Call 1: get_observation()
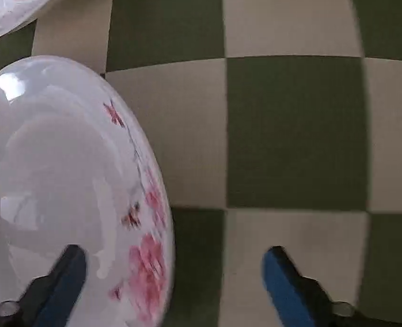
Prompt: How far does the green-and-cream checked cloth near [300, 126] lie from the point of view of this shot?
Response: Around 139 mm

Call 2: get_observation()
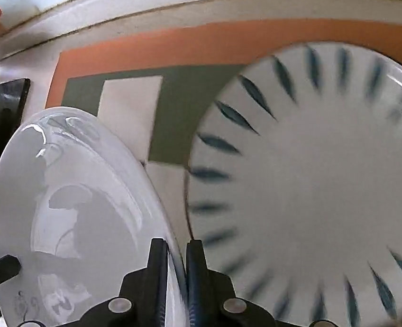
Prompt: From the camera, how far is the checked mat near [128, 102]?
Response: Around 271 mm

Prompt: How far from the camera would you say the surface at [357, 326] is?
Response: Around 157 mm

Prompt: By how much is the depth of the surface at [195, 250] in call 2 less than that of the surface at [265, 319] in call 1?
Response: 35 mm

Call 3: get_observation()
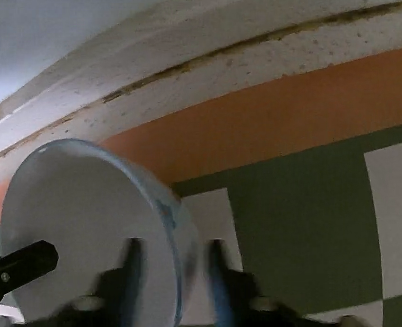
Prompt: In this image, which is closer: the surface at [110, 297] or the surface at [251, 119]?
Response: The surface at [110, 297]

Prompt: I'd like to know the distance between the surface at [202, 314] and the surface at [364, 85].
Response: Around 159 mm

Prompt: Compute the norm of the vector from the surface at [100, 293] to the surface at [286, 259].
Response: Around 99 mm

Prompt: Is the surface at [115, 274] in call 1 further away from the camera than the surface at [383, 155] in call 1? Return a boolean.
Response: True

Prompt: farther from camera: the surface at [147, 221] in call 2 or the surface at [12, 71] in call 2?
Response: The surface at [12, 71] in call 2

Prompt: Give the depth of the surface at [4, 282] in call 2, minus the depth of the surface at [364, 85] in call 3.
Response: 58 mm

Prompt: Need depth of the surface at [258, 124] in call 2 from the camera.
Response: Around 208 mm

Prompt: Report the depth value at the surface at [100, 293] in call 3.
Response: Around 86 mm

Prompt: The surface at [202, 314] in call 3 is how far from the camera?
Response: Around 160 mm

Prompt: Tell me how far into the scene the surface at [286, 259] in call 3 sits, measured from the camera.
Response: Around 145 mm

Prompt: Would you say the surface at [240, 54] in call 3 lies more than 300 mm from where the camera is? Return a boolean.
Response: False

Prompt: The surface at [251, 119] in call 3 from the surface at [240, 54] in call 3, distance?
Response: Around 39 mm

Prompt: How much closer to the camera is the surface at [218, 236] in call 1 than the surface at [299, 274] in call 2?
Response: 34 mm

